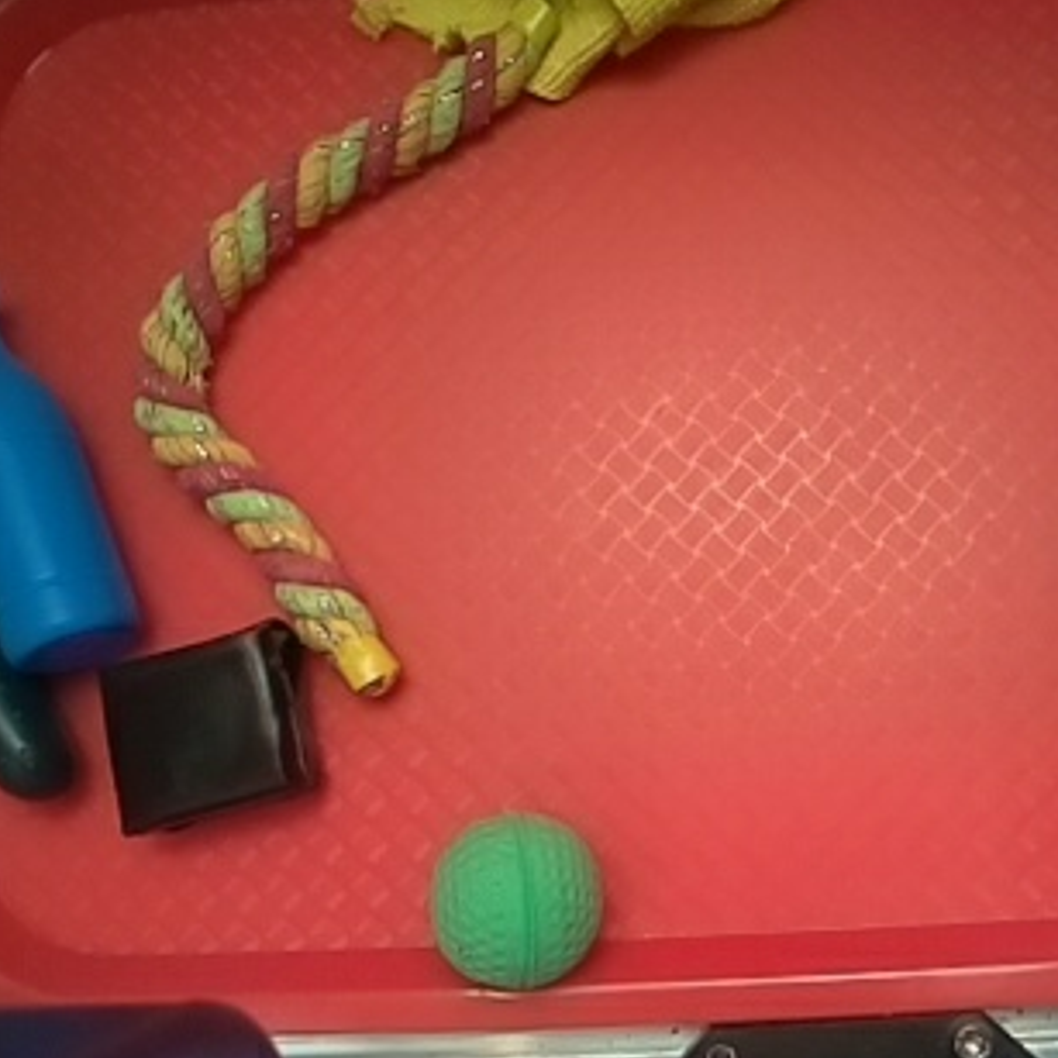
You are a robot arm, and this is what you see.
Can you tell whether the green ball is broader than 2.1 cm?

yes

Tell me how far it is between the black block at pixel (211, 732) and the red tray at pixel (790, 442).

17.3 cm

